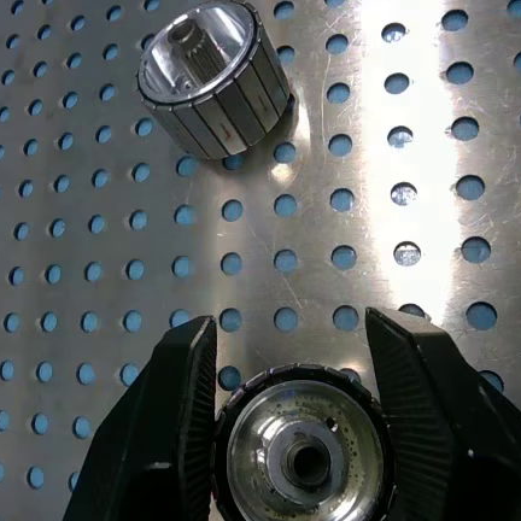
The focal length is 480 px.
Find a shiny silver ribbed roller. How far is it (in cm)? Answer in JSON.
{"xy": [212, 78], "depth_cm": 12.8}
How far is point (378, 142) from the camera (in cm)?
13.5
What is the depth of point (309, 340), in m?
0.130
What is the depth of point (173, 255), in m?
0.151
